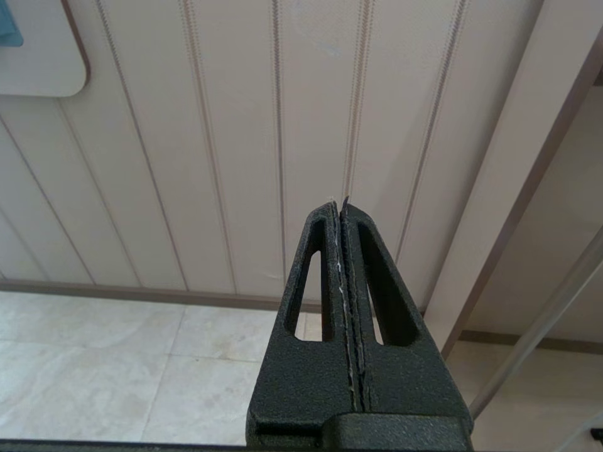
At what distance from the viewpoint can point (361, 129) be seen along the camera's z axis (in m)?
0.653

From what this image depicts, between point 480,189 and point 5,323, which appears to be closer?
point 480,189

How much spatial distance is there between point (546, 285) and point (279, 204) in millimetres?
566

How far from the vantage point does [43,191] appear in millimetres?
789

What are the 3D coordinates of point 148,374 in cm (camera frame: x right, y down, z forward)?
(-32.8, 31.9, 86.8)

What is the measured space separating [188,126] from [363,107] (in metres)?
0.285

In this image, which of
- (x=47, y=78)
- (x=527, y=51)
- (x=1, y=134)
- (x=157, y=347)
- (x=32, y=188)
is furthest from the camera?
(x=157, y=347)

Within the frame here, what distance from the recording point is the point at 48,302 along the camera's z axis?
995mm

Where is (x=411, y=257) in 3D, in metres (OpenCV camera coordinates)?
(0.226, 0.066, 0.842)

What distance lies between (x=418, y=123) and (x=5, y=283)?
1.037m

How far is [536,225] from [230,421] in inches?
26.98

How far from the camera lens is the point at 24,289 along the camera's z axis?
101.2 centimetres

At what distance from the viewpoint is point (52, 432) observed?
80.8 cm

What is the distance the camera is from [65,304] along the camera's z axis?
991 mm

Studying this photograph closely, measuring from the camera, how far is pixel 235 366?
0.886 meters

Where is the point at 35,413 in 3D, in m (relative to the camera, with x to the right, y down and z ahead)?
(-0.542, 0.382, 0.821)

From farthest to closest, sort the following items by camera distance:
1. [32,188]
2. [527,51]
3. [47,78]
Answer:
[32,188] → [47,78] → [527,51]

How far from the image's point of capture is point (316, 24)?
55.0cm

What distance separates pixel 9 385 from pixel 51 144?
542 mm

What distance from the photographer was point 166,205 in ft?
2.604

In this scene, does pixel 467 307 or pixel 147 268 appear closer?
pixel 467 307

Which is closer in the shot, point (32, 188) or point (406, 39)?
point (406, 39)

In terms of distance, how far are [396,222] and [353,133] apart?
0.692 ft
